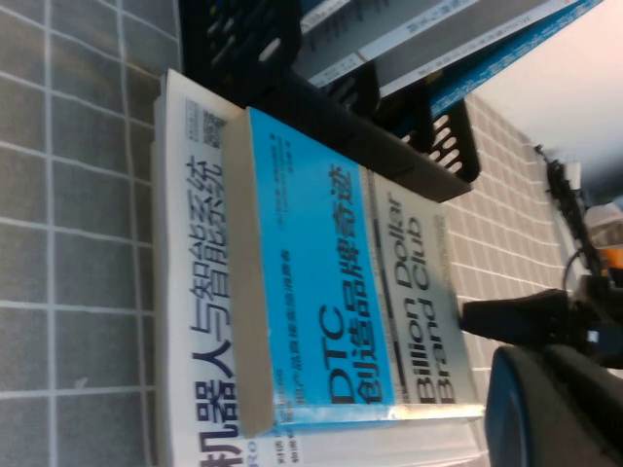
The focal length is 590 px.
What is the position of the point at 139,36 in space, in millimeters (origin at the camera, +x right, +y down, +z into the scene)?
(-115, -141, 408)

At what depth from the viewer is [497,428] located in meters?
0.11

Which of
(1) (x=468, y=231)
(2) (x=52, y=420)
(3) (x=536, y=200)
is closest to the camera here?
(2) (x=52, y=420)

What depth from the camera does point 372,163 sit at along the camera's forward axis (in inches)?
18.12

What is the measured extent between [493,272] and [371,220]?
1.319ft

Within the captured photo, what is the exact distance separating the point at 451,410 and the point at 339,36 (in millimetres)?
271

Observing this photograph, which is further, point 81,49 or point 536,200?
point 536,200

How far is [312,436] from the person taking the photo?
0.32 metres

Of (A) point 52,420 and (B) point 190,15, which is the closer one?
(A) point 52,420

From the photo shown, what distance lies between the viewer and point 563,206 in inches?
46.70

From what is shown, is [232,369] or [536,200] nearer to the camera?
[232,369]

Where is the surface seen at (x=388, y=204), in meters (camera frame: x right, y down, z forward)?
(0.064, -0.029, 0.459)

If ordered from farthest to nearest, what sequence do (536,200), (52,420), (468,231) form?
(536,200), (468,231), (52,420)

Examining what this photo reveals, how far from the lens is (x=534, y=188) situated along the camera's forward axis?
1.10 metres

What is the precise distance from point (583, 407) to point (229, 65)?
34.8 centimetres

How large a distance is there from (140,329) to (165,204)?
0.07 m

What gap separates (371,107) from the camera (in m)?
0.43

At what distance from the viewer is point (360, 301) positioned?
1.245 feet

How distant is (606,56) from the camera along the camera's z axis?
0.89 m

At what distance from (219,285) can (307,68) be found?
17.7cm

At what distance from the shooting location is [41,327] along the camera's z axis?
279 millimetres

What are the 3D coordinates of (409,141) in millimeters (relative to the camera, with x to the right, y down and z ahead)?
(87, -86, 506)

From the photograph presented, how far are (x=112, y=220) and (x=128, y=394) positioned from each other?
0.10 metres
